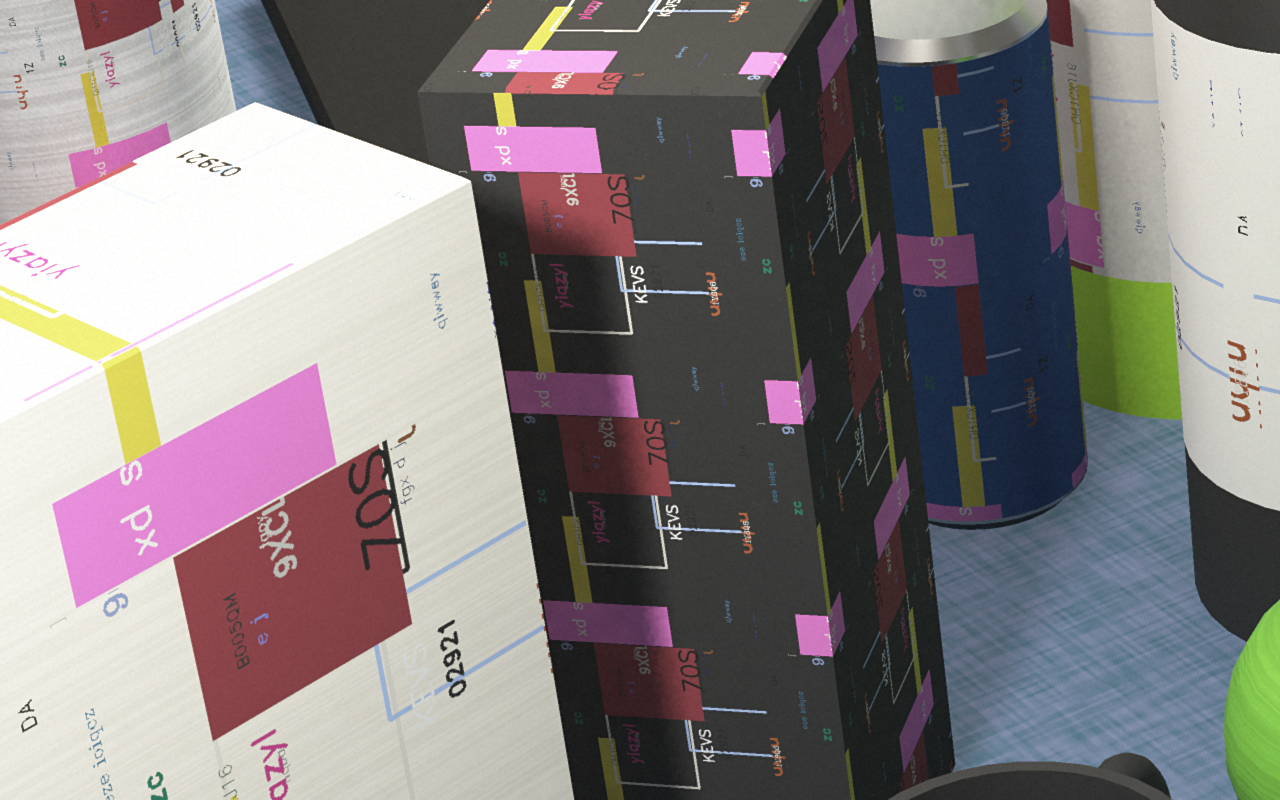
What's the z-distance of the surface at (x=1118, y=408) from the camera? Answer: About 1.045 m.
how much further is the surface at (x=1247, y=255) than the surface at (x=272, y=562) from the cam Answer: About 0.190 m.
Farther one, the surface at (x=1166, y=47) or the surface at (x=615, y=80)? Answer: The surface at (x=1166, y=47).
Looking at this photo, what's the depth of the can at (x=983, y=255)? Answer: About 0.962 m.
